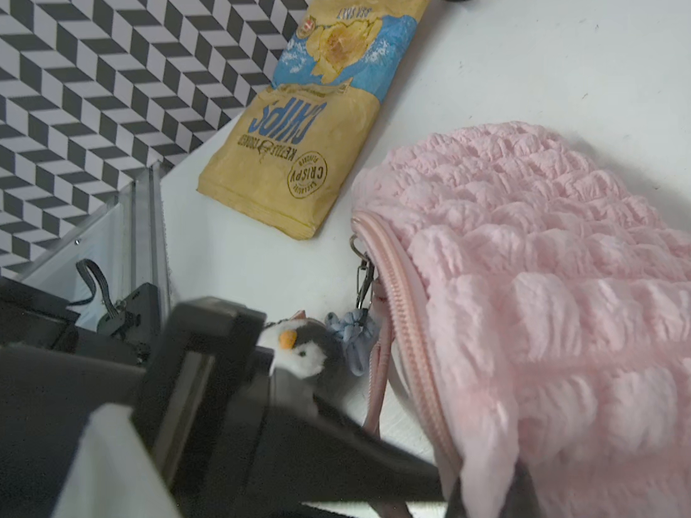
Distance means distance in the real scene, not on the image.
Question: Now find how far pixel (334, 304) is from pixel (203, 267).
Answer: 170 mm

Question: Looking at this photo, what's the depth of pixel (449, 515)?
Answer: 76 mm

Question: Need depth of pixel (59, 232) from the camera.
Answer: 643 mm

